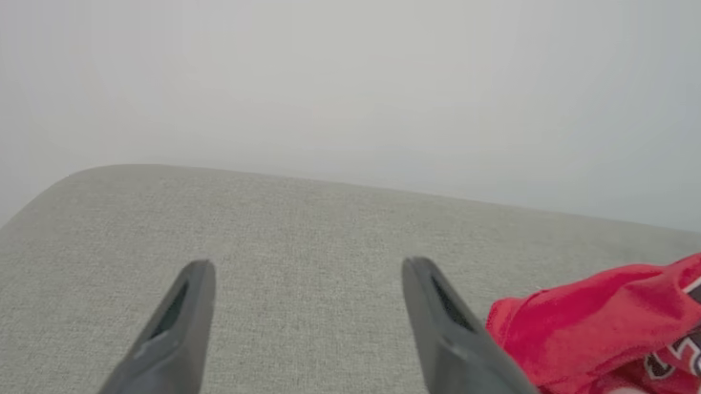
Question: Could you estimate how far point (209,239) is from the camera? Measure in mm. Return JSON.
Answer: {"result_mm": 383}

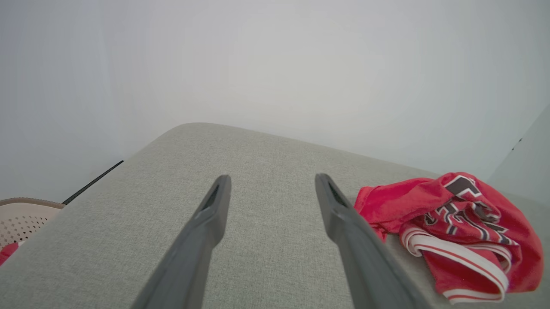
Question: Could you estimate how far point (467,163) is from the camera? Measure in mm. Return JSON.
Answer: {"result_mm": 701}

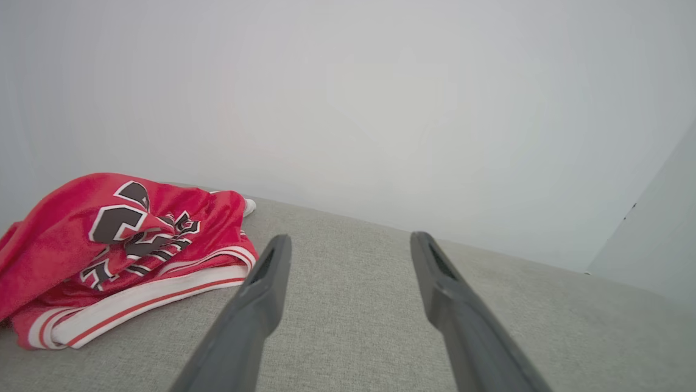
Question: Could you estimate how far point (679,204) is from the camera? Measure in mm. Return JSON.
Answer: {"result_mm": 729}

